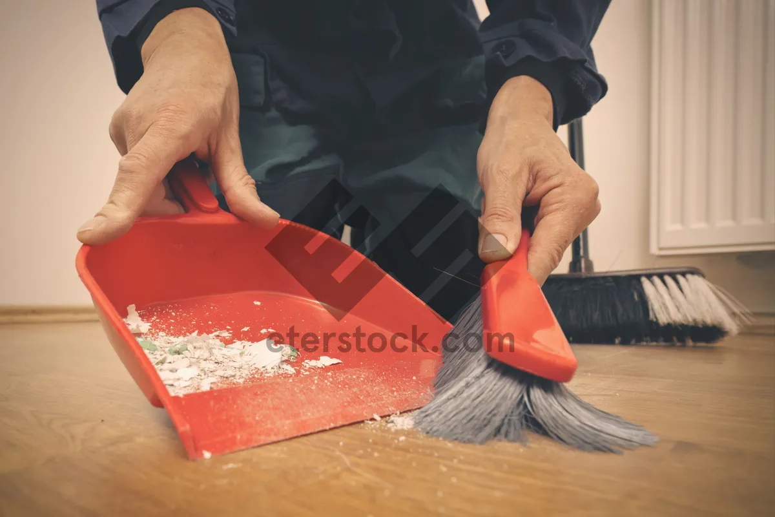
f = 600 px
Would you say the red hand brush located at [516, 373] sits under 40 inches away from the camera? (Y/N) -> Y
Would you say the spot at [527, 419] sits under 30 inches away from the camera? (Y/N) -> Y
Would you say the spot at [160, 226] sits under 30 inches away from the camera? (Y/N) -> Y
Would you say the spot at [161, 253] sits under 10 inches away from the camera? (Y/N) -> N
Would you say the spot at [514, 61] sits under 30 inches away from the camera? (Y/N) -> Y
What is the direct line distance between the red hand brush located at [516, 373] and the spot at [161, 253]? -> Straight line: 30.3 centimeters.
